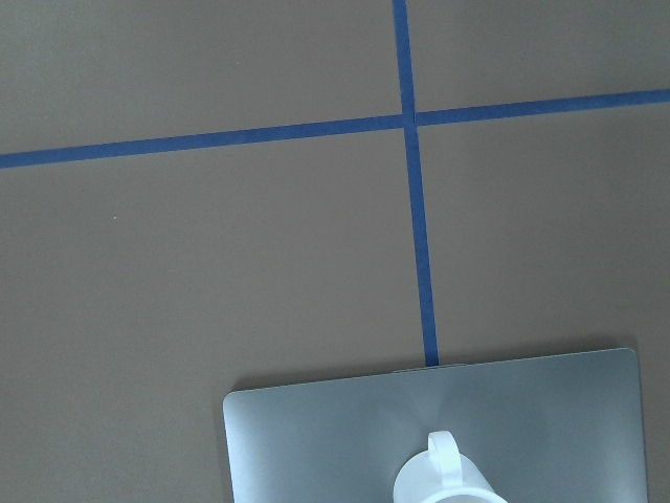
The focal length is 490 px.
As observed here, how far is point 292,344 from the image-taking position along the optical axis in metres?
0.365

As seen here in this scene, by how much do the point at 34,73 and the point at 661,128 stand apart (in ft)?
1.520

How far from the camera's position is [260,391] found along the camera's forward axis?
1.170 ft

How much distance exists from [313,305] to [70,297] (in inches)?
7.12

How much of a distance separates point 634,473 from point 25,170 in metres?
0.502

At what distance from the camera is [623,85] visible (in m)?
0.357

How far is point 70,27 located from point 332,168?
0.215 meters

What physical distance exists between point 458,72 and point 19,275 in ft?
1.171

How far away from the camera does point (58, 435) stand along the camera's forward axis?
366 mm

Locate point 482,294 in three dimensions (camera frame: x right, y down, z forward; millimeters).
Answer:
(110, 31, 364)

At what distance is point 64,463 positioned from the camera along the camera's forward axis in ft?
1.204

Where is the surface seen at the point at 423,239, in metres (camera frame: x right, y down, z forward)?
(0.066, -0.011, 0.362)

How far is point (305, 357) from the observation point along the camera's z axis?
0.365m

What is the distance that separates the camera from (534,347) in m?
0.366

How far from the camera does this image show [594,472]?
357mm

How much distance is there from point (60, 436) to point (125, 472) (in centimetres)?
5.6

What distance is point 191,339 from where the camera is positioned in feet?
1.194

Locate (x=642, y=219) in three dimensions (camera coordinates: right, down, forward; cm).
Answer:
(23.0, -2.5, 36.2)
